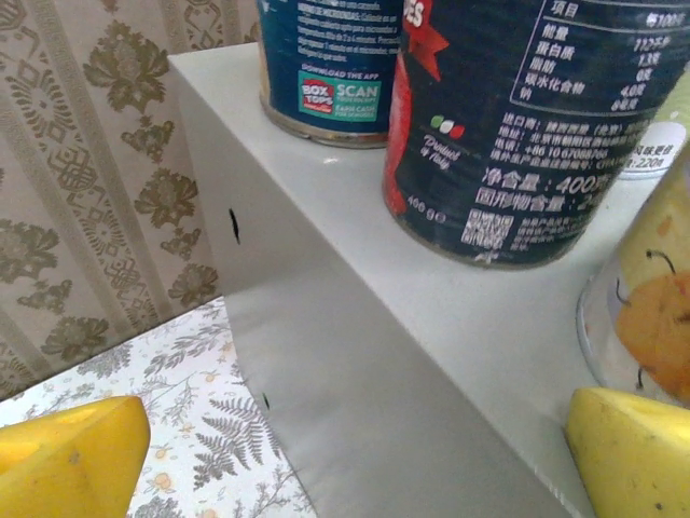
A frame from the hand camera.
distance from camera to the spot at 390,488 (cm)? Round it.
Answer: 17 cm
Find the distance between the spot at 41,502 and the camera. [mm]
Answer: 65 mm
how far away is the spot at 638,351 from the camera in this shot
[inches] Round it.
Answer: 4 in
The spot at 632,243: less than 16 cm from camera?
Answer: yes
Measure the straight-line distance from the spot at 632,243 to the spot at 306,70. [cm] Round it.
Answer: 12 cm
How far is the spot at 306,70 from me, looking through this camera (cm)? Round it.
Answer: 15 cm
